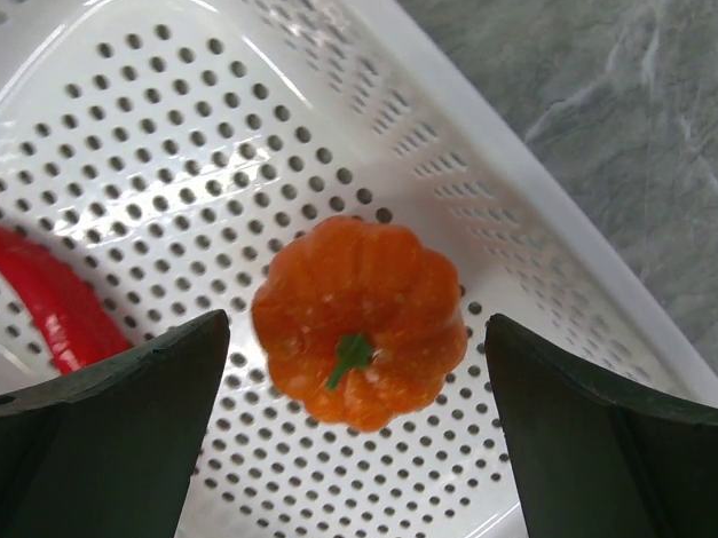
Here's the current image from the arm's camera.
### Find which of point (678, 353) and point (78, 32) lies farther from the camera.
point (78, 32)

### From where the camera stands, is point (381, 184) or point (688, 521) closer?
point (688, 521)

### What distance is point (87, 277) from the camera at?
20.3cm

